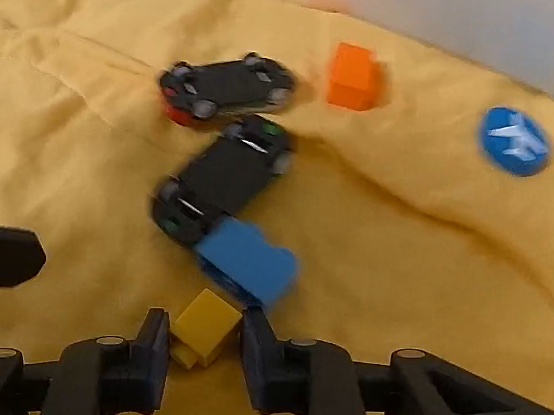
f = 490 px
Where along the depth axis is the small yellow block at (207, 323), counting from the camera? 0.144 metres, roughly.
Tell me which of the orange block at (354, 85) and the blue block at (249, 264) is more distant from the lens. Probably the orange block.
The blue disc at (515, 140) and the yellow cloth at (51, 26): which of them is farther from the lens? That's the yellow cloth.
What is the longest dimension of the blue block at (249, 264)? My estimate is 0.033 metres.
